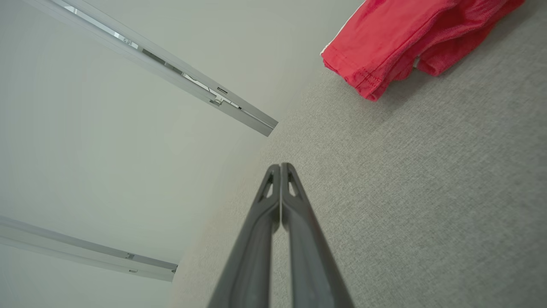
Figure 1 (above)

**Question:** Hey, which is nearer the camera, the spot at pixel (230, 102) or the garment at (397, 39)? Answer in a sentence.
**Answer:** That's the garment at (397, 39).

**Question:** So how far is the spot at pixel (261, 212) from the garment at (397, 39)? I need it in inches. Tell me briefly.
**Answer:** Around 7.0 inches.

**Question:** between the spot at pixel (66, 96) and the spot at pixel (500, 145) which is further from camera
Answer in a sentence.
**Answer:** I'd go with the spot at pixel (66, 96).

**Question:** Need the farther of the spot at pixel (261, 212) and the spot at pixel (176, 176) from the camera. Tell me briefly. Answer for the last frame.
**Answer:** the spot at pixel (176, 176)

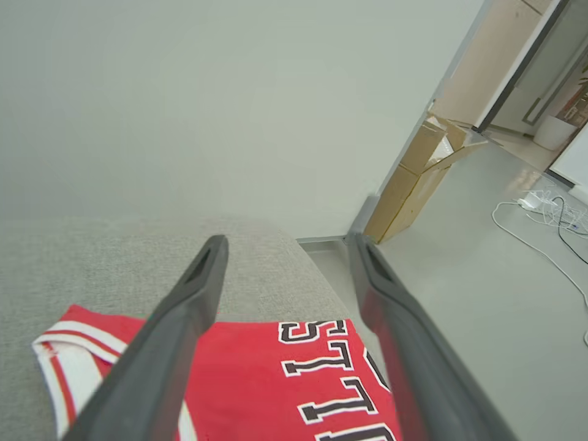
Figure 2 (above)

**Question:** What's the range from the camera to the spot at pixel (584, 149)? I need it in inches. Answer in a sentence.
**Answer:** It's roughly 87.6 inches from the lens.

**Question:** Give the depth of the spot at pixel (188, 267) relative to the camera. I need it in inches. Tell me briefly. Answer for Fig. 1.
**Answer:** 19.8 inches or so.

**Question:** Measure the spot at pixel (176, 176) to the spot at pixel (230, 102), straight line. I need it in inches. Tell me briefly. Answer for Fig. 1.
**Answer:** Roughly 15.8 inches.

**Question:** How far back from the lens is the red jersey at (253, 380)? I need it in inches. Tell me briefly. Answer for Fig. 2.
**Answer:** 7.7 inches from the camera.

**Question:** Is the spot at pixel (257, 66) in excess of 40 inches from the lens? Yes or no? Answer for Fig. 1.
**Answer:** No

